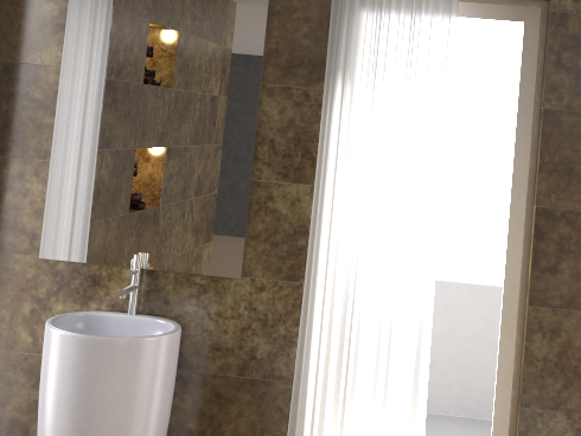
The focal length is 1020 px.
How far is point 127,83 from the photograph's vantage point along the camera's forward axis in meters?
3.91

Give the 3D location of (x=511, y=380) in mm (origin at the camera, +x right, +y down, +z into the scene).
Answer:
(818, 593, 3870)

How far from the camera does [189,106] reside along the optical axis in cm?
388

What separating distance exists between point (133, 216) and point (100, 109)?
0.42 meters

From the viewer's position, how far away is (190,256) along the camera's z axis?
3.92m

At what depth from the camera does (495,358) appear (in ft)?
20.8

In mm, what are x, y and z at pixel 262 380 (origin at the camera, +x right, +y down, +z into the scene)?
(-94, 580, 3919)

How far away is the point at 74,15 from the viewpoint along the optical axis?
12.9 ft

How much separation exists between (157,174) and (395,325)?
3.42 feet

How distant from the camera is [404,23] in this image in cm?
369

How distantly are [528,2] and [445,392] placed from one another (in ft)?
10.6

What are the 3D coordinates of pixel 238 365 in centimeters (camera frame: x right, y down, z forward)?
(-18, 53, 393)

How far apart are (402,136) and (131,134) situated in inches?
40.2

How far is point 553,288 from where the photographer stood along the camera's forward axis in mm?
3717

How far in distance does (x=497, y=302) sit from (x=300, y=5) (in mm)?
3088

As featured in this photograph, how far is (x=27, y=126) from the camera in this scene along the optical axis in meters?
4.00

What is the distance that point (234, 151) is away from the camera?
3.86 meters

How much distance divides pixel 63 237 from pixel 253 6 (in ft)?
3.66
